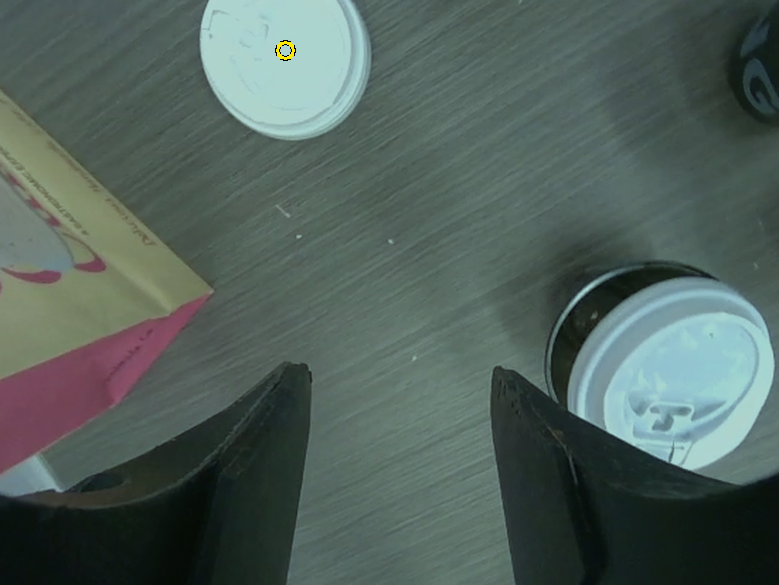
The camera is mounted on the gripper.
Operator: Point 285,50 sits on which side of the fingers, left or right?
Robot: left
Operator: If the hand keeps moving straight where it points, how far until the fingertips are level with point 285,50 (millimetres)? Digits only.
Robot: 205
